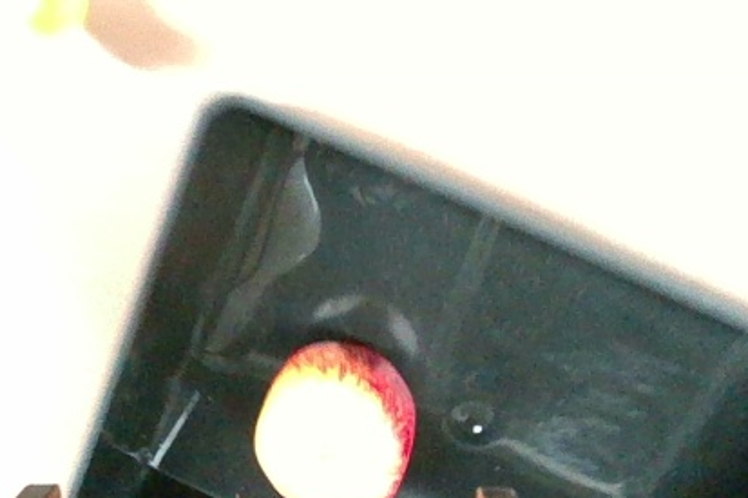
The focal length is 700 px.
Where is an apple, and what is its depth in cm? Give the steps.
Pixel: (337, 415)
Edge pixels: (262, 405), (410, 454)
Apparent size = √((410 - 262)² + (454 - 405)²) = 156 px
Real size ≈ 6.7 cm
Distance from the camera = focal length · real size / apparent size = 700 · 6.7 / 156 = 30.1 cm
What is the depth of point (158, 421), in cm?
38.0
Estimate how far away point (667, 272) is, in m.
0.32
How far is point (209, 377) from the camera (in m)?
0.38
